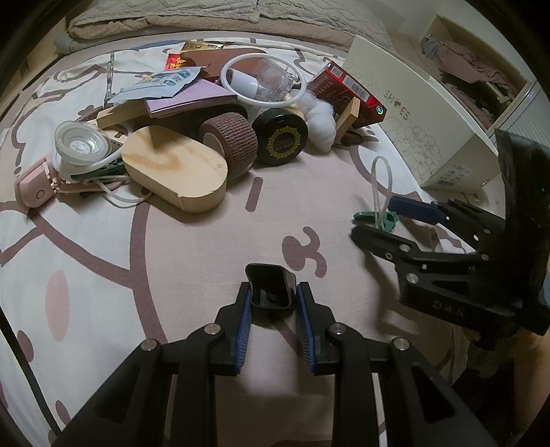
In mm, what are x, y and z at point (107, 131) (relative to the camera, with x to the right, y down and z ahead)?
(-145, -92, 124)

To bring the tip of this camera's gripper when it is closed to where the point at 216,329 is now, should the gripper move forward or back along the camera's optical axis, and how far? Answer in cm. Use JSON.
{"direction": "back", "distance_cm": 5.3}

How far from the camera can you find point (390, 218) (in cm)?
17.1

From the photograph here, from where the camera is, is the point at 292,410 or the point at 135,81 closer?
the point at 292,410

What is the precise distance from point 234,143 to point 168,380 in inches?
5.39

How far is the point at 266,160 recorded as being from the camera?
0.549 feet

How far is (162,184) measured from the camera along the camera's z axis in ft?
0.385

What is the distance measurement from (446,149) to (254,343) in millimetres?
284

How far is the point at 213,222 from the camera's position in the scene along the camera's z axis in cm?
13.9

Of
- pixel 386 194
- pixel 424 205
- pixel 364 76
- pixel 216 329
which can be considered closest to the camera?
pixel 216 329

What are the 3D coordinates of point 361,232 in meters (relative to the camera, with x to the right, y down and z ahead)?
(0.065, -0.002, 0.148)

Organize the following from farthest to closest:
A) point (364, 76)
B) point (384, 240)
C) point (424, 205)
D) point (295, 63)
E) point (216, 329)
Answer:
1. point (295, 63)
2. point (364, 76)
3. point (424, 205)
4. point (384, 240)
5. point (216, 329)

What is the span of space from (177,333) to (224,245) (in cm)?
6.2

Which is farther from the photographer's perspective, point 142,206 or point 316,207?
point 316,207

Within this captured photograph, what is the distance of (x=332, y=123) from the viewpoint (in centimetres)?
18.0

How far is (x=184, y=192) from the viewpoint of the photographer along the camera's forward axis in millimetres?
119

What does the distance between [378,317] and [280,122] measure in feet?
0.532

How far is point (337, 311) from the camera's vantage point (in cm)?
12.9

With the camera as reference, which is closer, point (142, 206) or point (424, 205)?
point (142, 206)

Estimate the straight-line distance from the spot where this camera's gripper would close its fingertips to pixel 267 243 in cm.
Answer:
3.1

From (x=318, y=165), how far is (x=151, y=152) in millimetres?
144

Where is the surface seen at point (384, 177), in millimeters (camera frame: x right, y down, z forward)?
(123, -65, 205)

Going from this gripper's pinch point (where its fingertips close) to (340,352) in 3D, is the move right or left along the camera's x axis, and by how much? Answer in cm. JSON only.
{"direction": "right", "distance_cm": 2.5}

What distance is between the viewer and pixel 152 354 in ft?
0.197

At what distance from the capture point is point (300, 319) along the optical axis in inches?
4.00

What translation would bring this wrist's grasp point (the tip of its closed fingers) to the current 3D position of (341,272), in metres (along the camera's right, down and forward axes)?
(0.048, -0.009, 0.011)

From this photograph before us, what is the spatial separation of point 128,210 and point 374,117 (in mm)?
257
